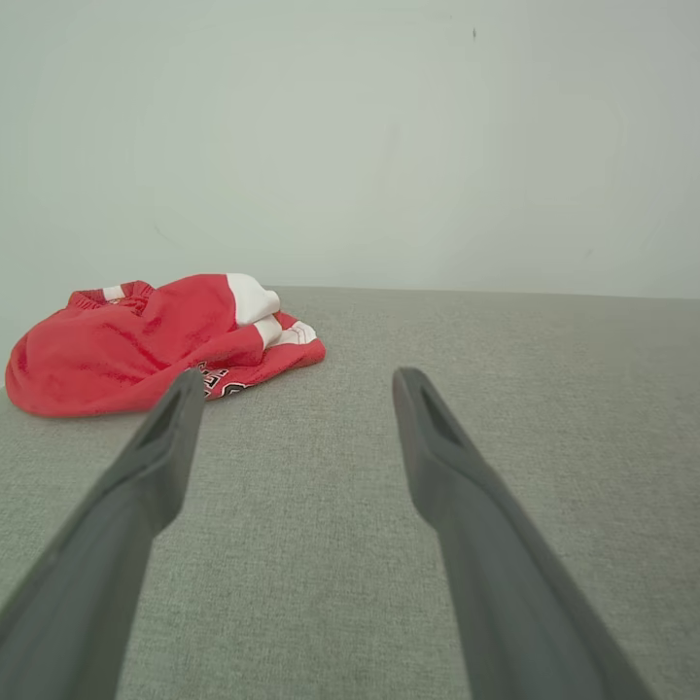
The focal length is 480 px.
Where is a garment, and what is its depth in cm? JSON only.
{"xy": [138, 346], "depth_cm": 34.0}
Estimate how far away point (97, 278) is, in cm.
70.2
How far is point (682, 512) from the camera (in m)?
0.234
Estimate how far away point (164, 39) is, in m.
0.547
